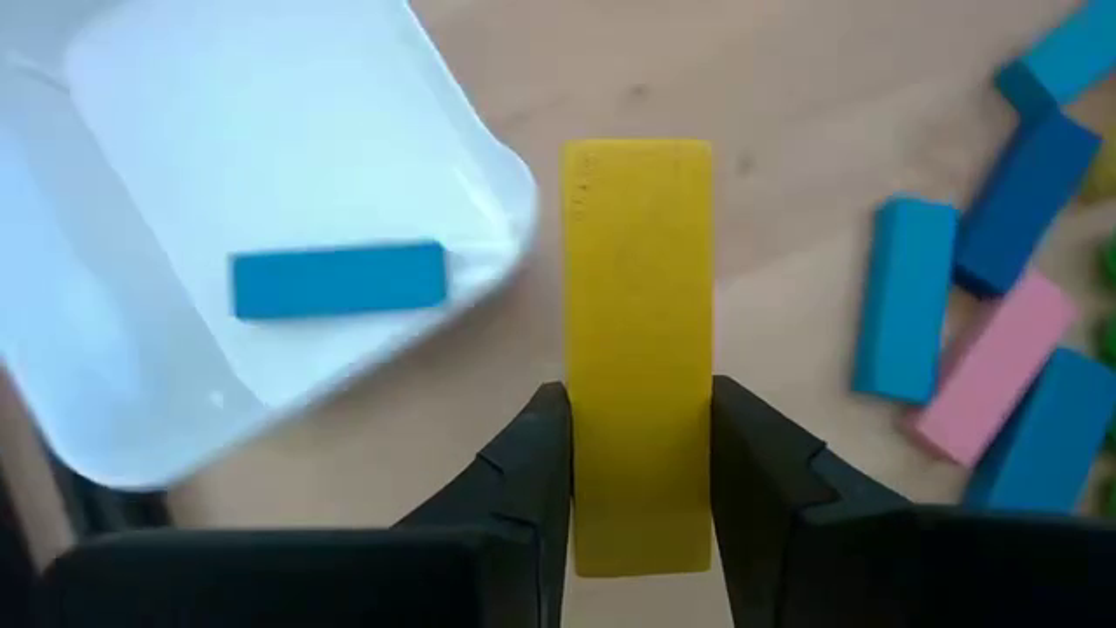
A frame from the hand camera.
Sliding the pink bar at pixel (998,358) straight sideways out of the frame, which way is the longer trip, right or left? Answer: left
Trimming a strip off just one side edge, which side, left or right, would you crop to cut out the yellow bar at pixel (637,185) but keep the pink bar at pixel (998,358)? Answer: left
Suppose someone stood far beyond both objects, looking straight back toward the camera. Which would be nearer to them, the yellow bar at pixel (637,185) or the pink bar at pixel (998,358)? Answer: the pink bar
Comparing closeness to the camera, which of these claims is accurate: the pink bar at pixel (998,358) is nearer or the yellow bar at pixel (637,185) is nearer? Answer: the yellow bar is nearer
